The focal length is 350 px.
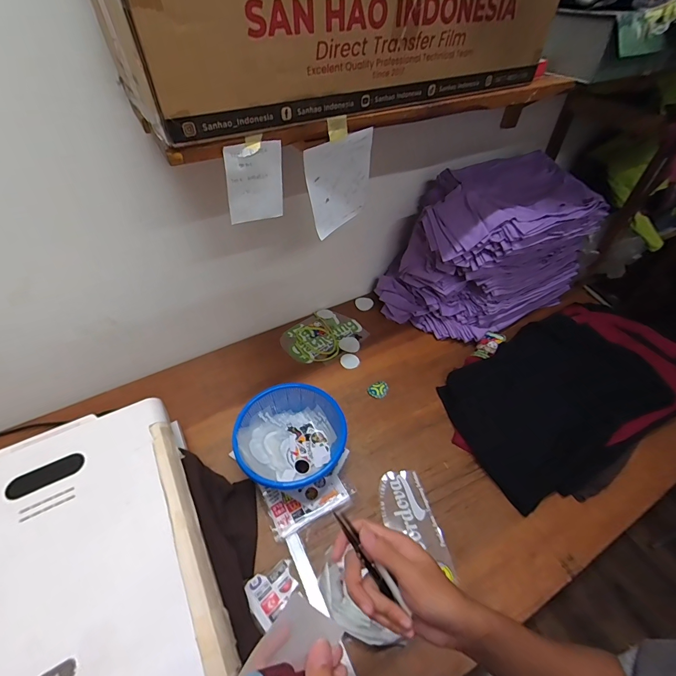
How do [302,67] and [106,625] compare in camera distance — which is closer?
[302,67]

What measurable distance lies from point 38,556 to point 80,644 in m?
0.153

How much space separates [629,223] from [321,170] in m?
1.183

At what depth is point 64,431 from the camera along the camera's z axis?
2.269 ft

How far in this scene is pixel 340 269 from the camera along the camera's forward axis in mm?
1153

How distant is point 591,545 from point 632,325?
63.5cm

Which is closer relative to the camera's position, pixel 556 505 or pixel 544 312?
pixel 556 505

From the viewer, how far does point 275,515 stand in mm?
754

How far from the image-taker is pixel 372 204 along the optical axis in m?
1.072

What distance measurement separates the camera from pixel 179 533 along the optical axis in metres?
0.579

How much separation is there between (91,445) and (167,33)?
0.667 meters

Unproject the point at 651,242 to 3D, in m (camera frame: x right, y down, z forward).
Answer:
(1.079, -0.330, 1.221)

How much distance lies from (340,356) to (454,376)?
329 mm

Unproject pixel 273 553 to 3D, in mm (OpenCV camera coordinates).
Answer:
(-129, 433, 710)

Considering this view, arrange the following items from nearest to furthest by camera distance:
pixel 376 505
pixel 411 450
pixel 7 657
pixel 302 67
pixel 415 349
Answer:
pixel 302 67 → pixel 7 657 → pixel 376 505 → pixel 411 450 → pixel 415 349

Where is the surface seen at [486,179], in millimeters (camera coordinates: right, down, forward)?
(387, -413, 920)

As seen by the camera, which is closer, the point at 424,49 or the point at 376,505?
the point at 424,49

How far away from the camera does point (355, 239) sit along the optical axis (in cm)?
111.8

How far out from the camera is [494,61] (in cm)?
54.5

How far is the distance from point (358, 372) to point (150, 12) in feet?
2.705

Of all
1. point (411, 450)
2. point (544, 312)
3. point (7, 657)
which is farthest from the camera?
point (544, 312)

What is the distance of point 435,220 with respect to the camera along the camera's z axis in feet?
2.936

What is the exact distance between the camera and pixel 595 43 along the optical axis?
62.8 cm
